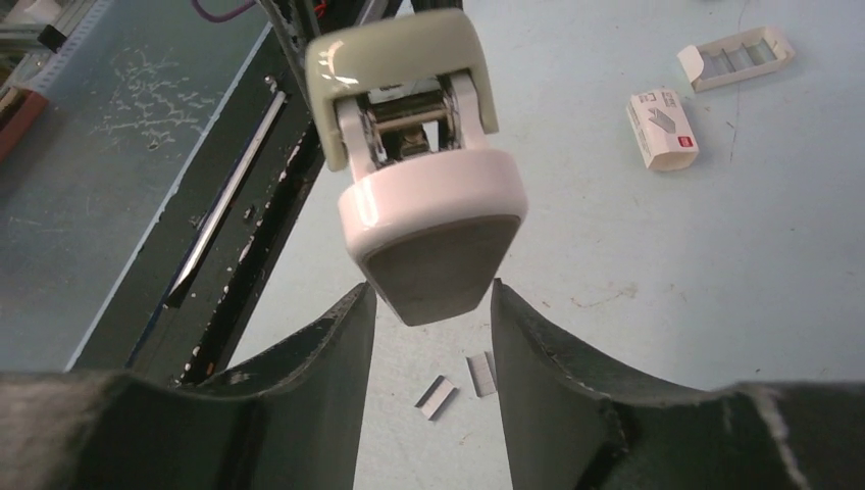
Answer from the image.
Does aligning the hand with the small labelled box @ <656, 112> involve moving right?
Yes.

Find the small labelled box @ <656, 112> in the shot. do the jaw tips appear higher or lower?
Lower.

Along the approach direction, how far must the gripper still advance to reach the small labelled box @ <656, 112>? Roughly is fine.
~7 inches.

